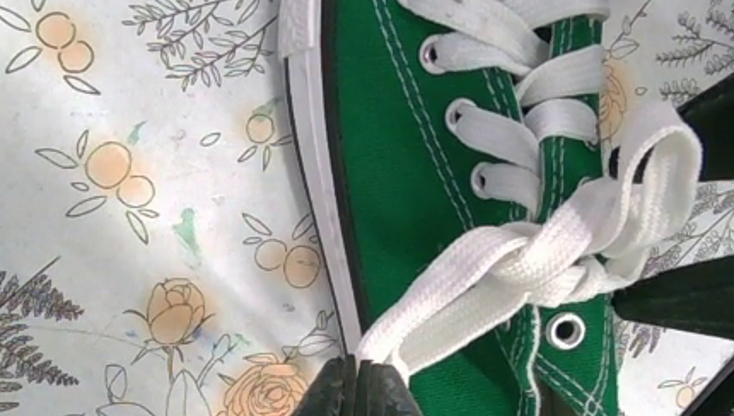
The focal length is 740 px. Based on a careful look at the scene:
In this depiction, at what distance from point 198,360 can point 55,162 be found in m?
0.067

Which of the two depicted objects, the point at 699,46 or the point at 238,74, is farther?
the point at 699,46

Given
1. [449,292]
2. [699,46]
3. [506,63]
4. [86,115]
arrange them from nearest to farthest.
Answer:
1. [449,292]
2. [506,63]
3. [86,115]
4. [699,46]

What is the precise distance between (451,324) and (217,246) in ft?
0.278

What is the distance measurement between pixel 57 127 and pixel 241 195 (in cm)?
5.2

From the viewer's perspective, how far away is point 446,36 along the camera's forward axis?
0.187m

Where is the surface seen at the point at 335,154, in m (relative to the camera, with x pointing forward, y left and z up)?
(0.198, 0.008, 0.014)

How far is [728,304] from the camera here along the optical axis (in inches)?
6.58

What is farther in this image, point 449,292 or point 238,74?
point 238,74

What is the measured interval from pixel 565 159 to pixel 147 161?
0.368 ft

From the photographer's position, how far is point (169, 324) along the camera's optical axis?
208 mm

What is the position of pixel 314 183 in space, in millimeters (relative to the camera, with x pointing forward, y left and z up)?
(205, 14, 6)

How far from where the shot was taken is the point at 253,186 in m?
0.216

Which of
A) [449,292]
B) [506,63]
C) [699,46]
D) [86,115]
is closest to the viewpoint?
[449,292]

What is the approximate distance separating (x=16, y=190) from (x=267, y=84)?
0.074 metres

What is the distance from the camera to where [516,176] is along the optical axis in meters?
0.175

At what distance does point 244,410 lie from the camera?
214 millimetres

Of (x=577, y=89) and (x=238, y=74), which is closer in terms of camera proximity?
(x=577, y=89)

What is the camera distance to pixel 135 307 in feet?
0.671

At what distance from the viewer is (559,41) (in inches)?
7.30

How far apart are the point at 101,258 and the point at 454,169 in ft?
0.325

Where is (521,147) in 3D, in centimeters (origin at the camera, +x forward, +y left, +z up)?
(17.5, -3.6, 1.4)

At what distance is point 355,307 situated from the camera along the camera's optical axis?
0.200 meters
